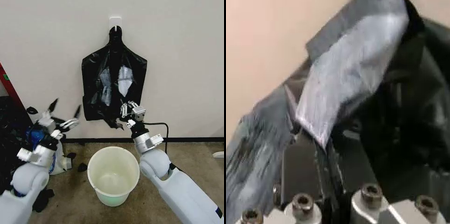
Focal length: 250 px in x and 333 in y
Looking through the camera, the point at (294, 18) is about 38.1 cm away.
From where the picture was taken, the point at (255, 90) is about 39.3 cm away.
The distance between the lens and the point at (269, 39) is 39.2 cm.
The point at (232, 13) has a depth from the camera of 41.9 cm.
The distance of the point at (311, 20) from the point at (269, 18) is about 7.3 cm.
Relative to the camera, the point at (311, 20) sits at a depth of 37.3 cm.
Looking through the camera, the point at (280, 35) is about 38.6 cm away.
